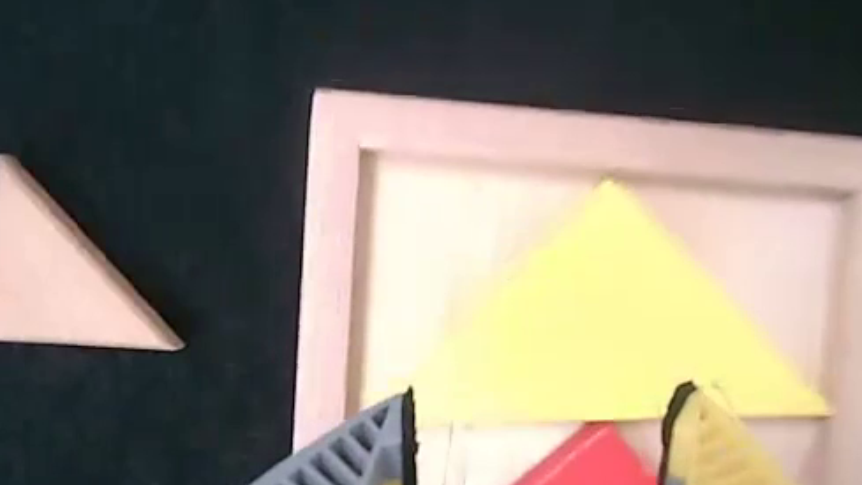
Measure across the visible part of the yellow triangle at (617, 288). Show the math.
Actual size ≈ 4.7 cm
Endpoints: (614, 184), (621, 418)
Size in the image = √((621 − 614)² + (418 − 184)²) = 234 px
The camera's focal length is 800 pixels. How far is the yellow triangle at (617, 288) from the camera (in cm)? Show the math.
Depth = focal length × actual size / size in the image = 800 × 4.7 / 234 = 16.1 cm
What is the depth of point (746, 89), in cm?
16.1
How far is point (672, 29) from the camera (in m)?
0.159
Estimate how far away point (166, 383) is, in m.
0.158
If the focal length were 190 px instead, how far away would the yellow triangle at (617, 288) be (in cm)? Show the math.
Depth = focal length × actual size / size in the image = 190 × 4.7 / 234 = 3.8 cm
